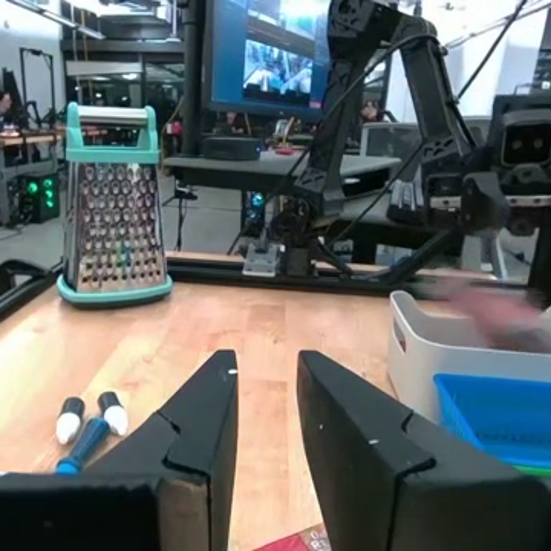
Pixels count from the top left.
Prompt: The box grater: how long, in centimetres? Reply in plain English.
Response: In real life, the box grater is about 25 cm long.

Prompt: Could you tell me the width of the box grater, in centimetres? Reply in plain English.
Response: The box grater measures 12 cm across.

Prompt: Guess how far the box grater is from the lens. In centimetres, please. Reply in plain English.
Response: The camera sees the box grater at a depth of 65 cm.

